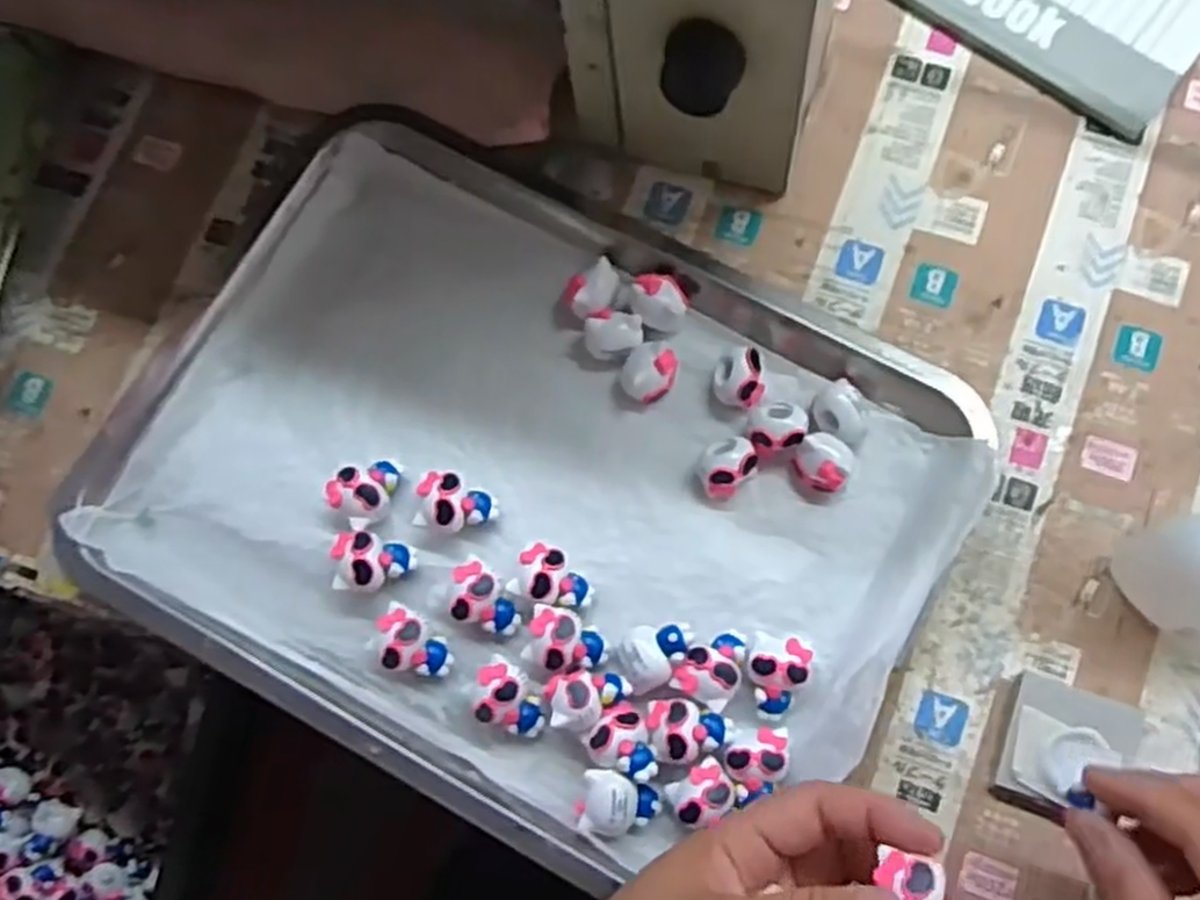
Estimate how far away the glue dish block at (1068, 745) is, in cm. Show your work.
Endpoints: (1008, 712), (1136, 758)
Actual span ≈ 5.6 cm
Apparent span = √((1136 - 1008)² + (758 - 712)²) = 136 px
Focal length ≈ 900 px
Distance = focal length × actual span / apparent span = 900 × 5.6 / 136 = 37.1 cm
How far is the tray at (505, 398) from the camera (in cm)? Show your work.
Endpoints: (134, 384), (869, 749)
Actual span ≈ 35.4 cm
Apparent span = √((869 - 134)² + (749 - 384)²) = 821 px
Distance = focal length × actual span / apparent span = 900 × 35.4 / 821 = 38.8 cm
